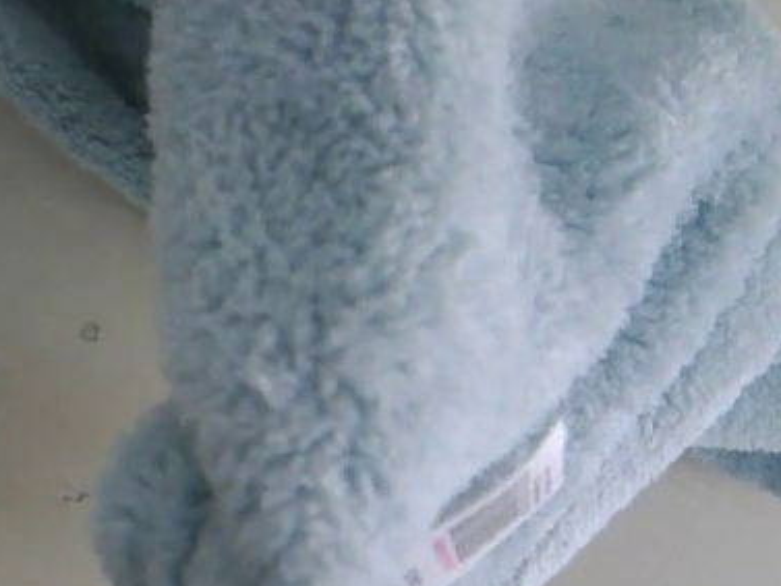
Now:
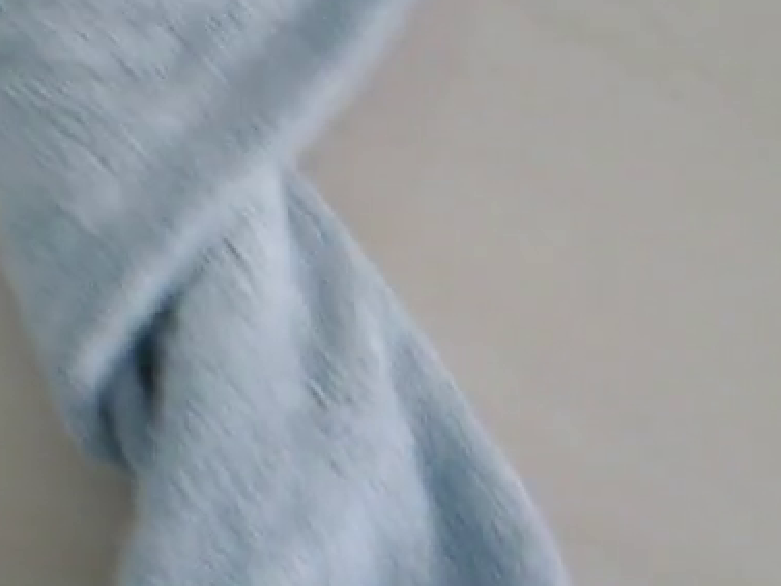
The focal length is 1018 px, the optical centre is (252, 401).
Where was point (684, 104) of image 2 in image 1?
out of view
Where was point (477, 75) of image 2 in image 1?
out of view
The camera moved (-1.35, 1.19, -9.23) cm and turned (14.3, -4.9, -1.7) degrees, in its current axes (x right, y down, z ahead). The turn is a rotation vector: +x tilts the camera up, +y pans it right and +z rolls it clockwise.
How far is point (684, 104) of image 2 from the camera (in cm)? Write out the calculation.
Match in image 1: out of view, so can't triangulate
Estimated depth ≈ 32.5 cm
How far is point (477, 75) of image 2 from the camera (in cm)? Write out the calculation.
Match in image 1: out of view, so can't triangulate
Estimated depth ≈ 32.0 cm
